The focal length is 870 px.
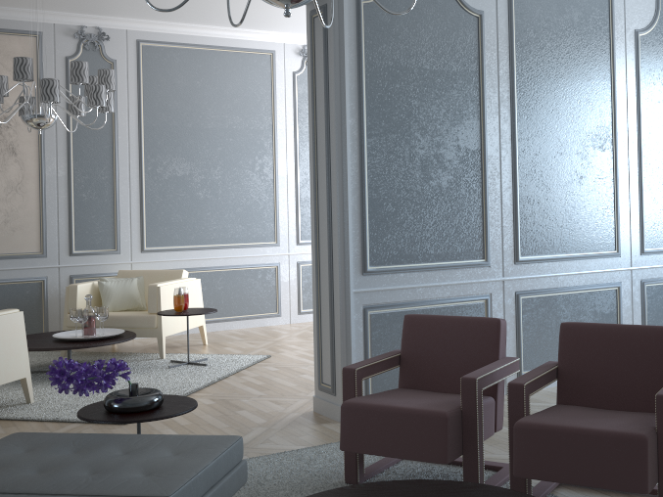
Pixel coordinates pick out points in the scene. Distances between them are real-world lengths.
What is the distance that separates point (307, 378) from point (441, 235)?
4.96 feet

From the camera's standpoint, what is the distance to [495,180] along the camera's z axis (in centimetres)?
485

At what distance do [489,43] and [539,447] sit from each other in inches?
105

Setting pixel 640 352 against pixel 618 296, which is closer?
pixel 640 352

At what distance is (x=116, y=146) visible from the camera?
24.6ft

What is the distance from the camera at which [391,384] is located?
4579 mm

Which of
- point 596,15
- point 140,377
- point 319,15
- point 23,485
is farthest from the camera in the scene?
point 140,377

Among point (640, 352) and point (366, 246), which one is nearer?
point (640, 352)

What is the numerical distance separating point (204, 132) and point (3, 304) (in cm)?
219

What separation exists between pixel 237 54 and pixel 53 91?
9.07ft

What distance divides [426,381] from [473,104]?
5.98ft

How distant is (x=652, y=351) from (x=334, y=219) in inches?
72.6

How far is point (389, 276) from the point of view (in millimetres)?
4554

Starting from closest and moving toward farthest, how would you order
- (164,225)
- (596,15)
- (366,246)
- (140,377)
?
(366,246) → (596,15) → (140,377) → (164,225)

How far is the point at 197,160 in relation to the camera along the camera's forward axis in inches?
309

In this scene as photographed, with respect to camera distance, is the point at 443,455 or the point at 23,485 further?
the point at 443,455

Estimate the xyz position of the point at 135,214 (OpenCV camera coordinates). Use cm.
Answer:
(-168, -30, 762)

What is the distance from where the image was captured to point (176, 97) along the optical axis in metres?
7.74

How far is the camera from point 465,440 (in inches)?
124

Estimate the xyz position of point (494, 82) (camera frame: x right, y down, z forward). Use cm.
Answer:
(92, -94, 484)

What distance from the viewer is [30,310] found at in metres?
7.26

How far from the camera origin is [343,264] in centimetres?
444

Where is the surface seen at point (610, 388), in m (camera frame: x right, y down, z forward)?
(1.03, 0.52, 3.18)
